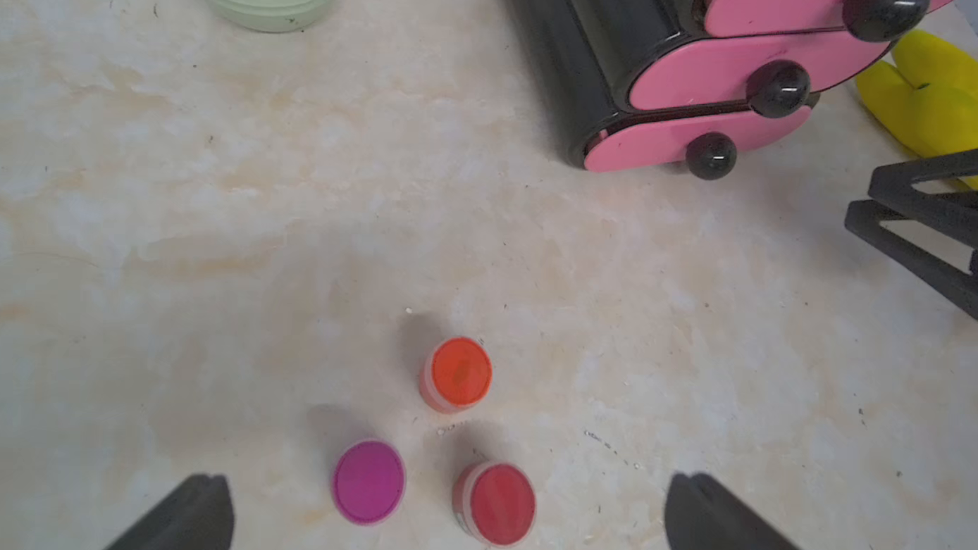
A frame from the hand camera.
**How far from the camera would you say the red can at pixel (491, 495) is? Tell me briefly.**
Maybe 8.3 inches.

**need width of the orange can at pixel (458, 368)
Tell me briefly.**
roughly 1.4 inches

**Say the depth of the orange can at pixel (458, 368). Tell me briefly.**
Close to 9.0 inches.

